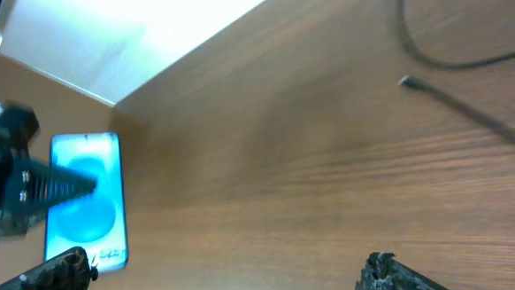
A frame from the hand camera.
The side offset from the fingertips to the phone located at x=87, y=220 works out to 6 inches to the left.
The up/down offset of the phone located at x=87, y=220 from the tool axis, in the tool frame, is 4 inches down.
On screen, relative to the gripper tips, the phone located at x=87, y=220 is higher.
